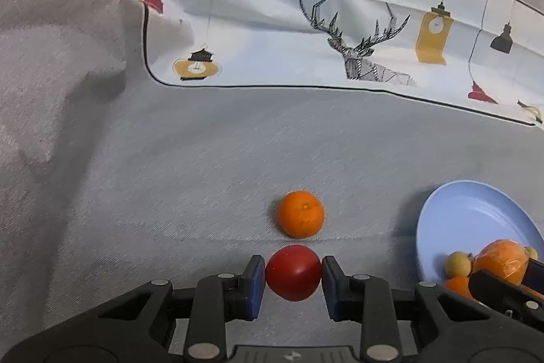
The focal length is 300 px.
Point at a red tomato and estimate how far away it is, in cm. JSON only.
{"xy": [293, 272], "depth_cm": 14.2}
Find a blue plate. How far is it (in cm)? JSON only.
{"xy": [463, 215], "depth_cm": 29.1}
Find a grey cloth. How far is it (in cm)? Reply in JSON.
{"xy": [114, 180], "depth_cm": 23.2}
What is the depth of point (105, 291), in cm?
18.1
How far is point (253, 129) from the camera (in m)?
0.31
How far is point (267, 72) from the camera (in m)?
0.38
